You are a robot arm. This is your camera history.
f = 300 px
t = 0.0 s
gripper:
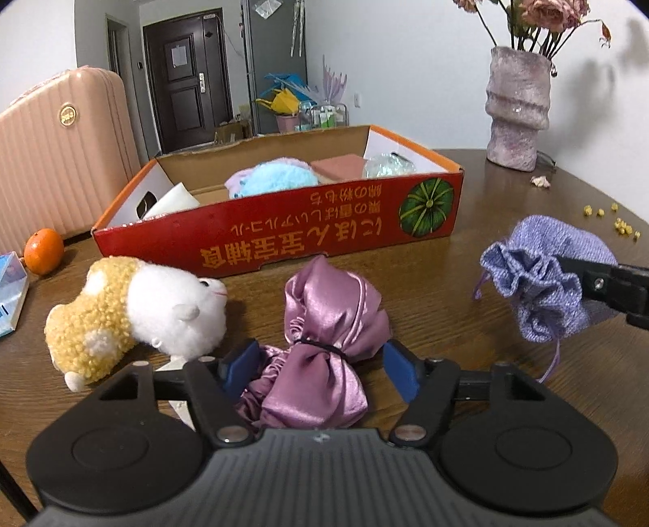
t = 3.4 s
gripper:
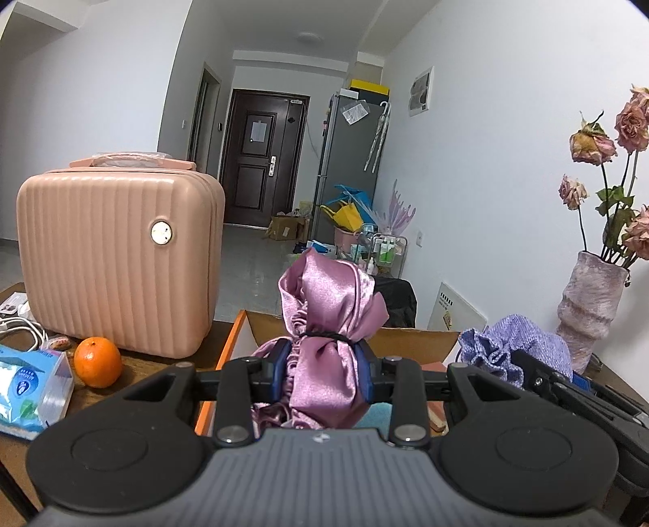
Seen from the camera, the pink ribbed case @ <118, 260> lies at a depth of 291 mm.
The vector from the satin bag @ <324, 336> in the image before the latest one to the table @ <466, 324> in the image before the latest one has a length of 116 mm.
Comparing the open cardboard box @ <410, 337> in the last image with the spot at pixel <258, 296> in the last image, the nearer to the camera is the open cardboard box @ <410, 337> in the last image.
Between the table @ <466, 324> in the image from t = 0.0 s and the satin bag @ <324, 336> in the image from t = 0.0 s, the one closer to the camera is the satin bag.
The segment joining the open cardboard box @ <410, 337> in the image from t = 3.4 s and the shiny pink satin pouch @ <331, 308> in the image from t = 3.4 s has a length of 313 mm.
